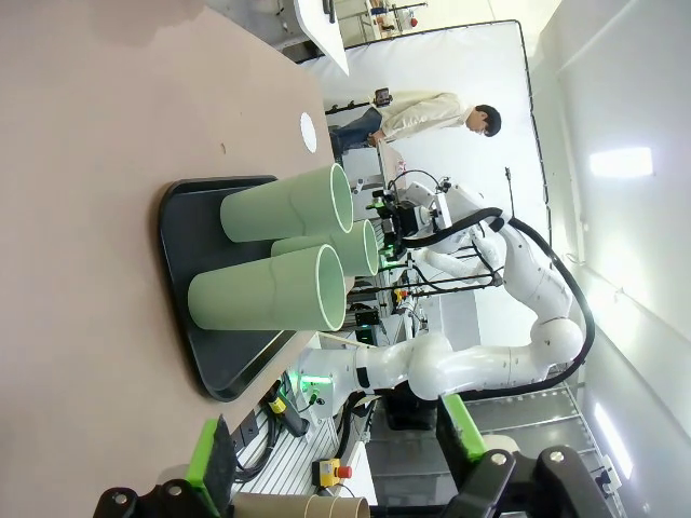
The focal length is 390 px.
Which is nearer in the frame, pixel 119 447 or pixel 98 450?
pixel 98 450

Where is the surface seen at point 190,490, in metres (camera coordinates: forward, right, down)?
(0.089, -0.040, 0.060)

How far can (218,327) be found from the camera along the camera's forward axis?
40.4 cm

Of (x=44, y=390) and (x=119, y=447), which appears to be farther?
(x=119, y=447)

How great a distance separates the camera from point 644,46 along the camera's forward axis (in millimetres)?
1976

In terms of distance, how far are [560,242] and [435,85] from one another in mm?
2289

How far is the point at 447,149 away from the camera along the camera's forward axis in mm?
3203

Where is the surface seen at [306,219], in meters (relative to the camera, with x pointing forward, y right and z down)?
(0.433, -0.036, -0.053)

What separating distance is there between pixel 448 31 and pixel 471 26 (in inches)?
8.62

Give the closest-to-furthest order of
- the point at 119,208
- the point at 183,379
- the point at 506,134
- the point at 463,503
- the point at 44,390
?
1. the point at 463,503
2. the point at 44,390
3. the point at 119,208
4. the point at 183,379
5. the point at 506,134

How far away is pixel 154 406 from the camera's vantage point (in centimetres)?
32.9

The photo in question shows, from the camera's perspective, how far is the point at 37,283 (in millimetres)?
225

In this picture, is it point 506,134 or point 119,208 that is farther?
point 506,134

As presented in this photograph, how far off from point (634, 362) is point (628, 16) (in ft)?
9.627

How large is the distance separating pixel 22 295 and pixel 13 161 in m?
0.097

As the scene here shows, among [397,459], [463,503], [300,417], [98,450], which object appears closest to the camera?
[463,503]

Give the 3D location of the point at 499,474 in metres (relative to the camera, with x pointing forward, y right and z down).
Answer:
(0.088, 0.042, 0.055)

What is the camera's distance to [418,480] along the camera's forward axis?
3375mm

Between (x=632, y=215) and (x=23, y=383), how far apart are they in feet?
12.149

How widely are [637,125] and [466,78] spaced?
1523 millimetres

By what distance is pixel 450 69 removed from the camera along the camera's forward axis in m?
2.954

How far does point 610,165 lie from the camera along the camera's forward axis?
2.828 metres

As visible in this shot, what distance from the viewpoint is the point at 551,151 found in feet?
12.382
